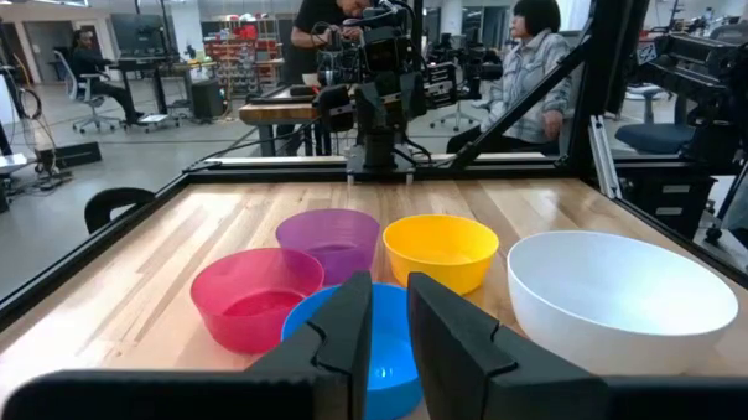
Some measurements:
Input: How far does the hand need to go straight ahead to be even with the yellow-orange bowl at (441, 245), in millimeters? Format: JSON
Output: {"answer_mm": 363}
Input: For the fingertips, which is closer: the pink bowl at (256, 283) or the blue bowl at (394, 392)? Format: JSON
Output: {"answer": "blue bowl"}
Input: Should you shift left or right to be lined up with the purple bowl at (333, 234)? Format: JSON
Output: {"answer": "left"}
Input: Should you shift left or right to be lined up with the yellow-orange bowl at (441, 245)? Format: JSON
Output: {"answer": "right"}
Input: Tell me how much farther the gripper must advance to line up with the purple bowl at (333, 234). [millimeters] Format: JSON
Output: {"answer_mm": 396}
